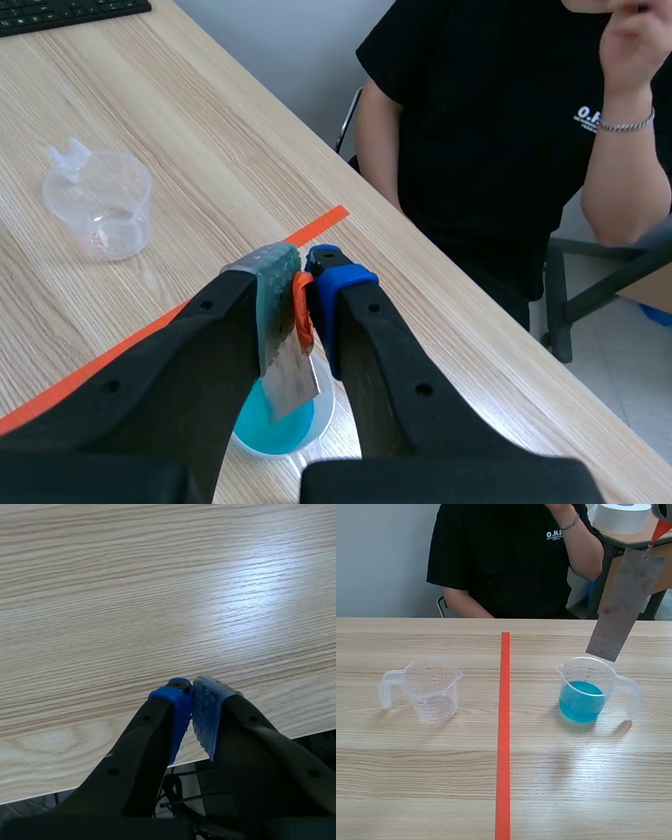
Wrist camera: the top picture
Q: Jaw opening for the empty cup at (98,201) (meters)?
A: I'd estimate 0.094 m.
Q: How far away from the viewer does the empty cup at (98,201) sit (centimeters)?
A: Maybe 46.2 cm.
